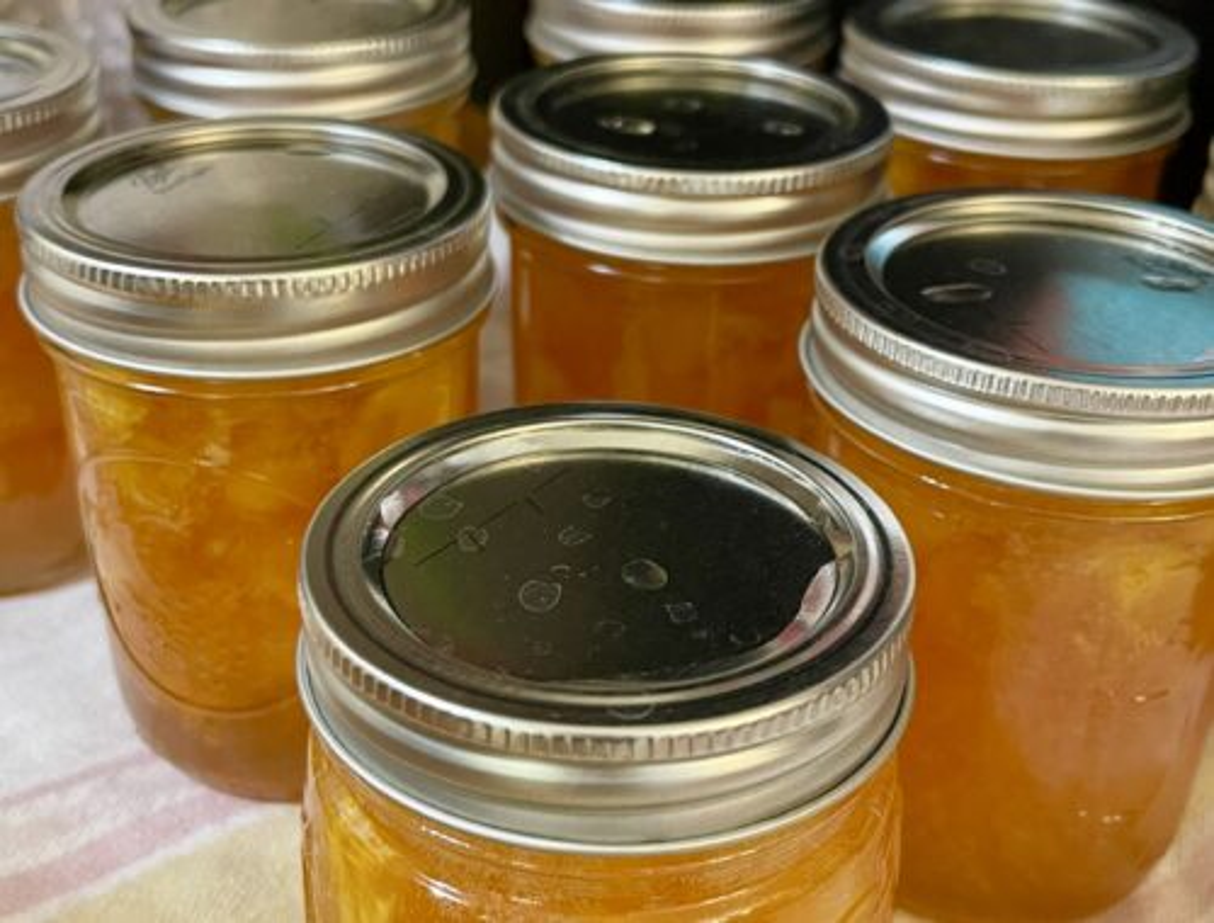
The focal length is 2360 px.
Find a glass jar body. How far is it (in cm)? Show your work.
Pixel: (227, 538)
Opposite edges: (159, 751), (280, 382)
Size in the image = sqrt((280 - 159)^2 + (751 - 382)^2) = 388 px
Actual size ≈ 5.9 cm
Depth = focal length * actual size / size in the image = 2360 * 5.9 / 388 = 35.9 cm
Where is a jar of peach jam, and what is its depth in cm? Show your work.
Pixel: (244, 387)
Opposite edges: (180, 766), (287, 120)
Size in the image = sqrt((287 - 180)^2 + (766 - 120)^2) = 655 px
Actual size ≈ 9.9 cm
Depth = focal length * actual size / size in the image = 2360 * 9.9 / 655 = 35.7 cm
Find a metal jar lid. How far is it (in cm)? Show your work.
Pixel: (608, 630)
Opposite edges: (307, 615), (904, 640)
Size in the image = sqrt((904 - 307)^2 + (640 - 615)^2) = 598 px
Actual size ≈ 7.3 cm
Depth = focal length * actual size / size in the image = 2360 * 7.3 / 598 = 28.8 cm
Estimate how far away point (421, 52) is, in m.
0.434
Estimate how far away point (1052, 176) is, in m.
0.430
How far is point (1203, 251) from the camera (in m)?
0.369
